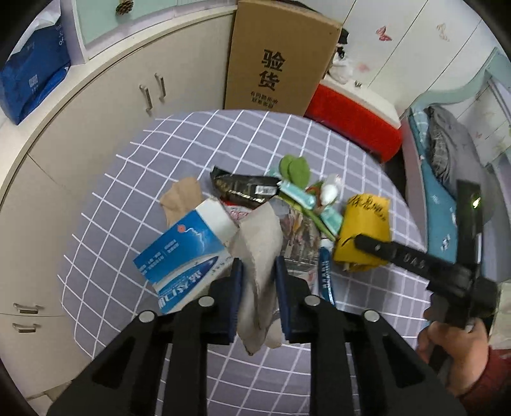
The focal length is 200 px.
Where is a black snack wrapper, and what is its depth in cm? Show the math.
Position in the image: (247, 191)
Edges: (213, 184), (275, 195)
Size in the image = sqrt((275 - 213)**2 + (195 - 184)**2) = 63 px
True size ~ 6.8 cm
Depth = focal length * true size / size in the image = 200 * 6.8 / 63 = 21.6 cm
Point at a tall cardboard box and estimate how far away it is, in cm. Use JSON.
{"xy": [283, 46], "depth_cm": 60.0}
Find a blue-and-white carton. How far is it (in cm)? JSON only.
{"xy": [188, 256], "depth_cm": 19.1}
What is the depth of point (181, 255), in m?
0.189
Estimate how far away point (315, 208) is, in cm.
22.7
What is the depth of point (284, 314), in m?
0.075
